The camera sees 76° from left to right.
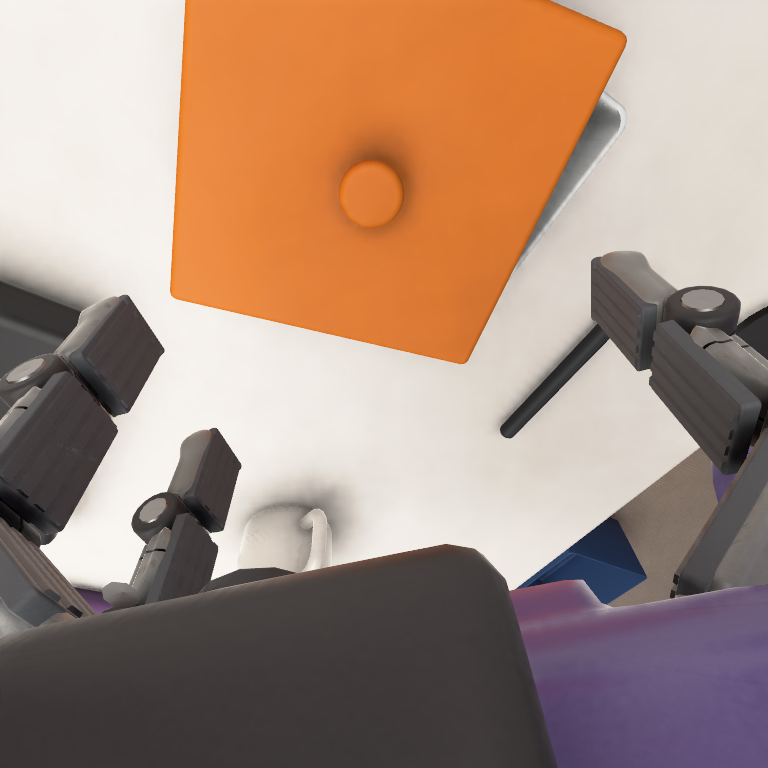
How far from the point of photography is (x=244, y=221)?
0.21 metres

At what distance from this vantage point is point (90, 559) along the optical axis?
468mm

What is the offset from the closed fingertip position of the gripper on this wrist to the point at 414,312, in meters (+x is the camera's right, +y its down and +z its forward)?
(0.016, -0.022, 0.090)

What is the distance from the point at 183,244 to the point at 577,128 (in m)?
0.17

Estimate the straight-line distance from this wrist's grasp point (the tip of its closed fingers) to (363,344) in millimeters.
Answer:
182

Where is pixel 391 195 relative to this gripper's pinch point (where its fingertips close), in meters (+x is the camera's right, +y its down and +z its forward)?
(0.004, -0.061, 0.038)

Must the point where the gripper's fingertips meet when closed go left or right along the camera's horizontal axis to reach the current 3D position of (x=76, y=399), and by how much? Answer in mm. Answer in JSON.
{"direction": "left", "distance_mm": 69}

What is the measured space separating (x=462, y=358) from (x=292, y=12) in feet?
0.54

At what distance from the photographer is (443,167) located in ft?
0.66

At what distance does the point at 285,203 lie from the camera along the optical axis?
20.7 cm

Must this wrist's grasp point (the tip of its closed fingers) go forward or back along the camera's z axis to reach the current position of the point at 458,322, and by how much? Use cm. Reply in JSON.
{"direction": "forward", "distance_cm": 9.5}

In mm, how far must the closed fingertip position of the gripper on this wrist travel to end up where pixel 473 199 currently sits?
96

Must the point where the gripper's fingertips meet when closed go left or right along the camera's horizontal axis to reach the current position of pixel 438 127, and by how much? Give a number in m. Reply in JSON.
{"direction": "right", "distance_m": 0.022}

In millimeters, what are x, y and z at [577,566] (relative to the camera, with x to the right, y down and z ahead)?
(719, 678, 1818)

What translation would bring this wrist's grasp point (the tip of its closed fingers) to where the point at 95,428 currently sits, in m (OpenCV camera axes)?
(-0.066, 0.024, -0.040)

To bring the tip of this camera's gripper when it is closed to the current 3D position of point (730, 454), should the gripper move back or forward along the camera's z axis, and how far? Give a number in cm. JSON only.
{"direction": "back", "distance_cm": 5.8}

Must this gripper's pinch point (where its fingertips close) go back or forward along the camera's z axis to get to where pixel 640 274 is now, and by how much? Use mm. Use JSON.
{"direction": "back", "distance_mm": 28}

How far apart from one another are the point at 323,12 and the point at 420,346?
0.14m

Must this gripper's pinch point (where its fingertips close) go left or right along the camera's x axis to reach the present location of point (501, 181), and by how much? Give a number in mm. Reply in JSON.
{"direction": "right", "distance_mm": 50}

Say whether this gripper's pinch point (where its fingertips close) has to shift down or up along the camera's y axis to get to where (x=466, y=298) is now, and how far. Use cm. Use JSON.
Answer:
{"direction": "up", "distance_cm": 2.9}
